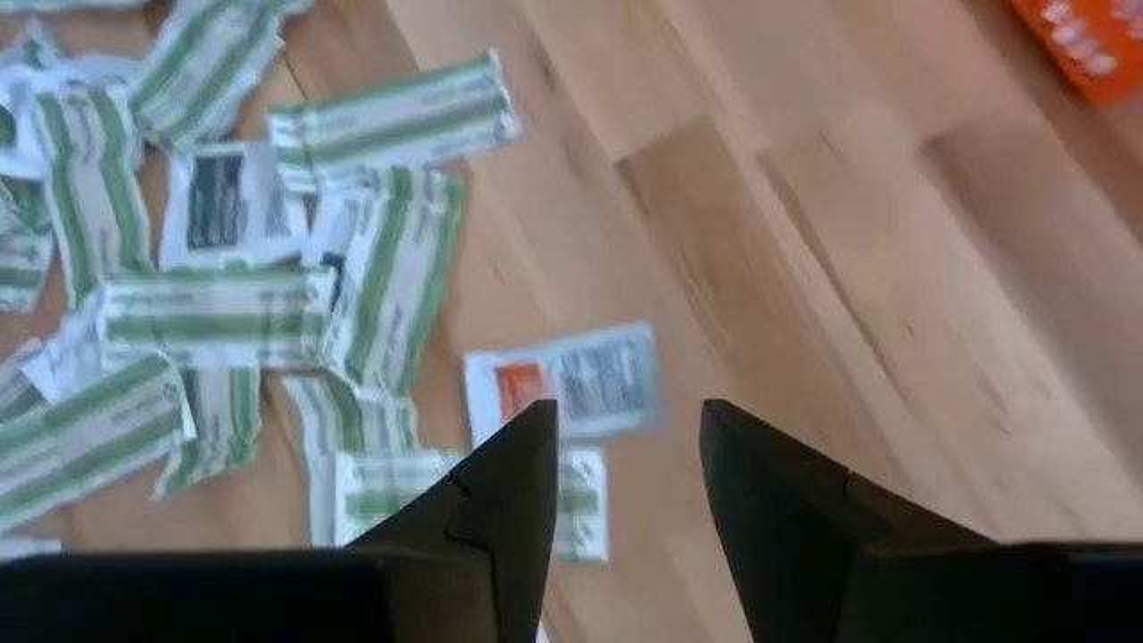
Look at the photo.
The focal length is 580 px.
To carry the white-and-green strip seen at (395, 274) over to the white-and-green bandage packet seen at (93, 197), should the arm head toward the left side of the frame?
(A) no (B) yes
B
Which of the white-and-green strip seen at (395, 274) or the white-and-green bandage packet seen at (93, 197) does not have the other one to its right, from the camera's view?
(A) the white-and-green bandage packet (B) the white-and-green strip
B
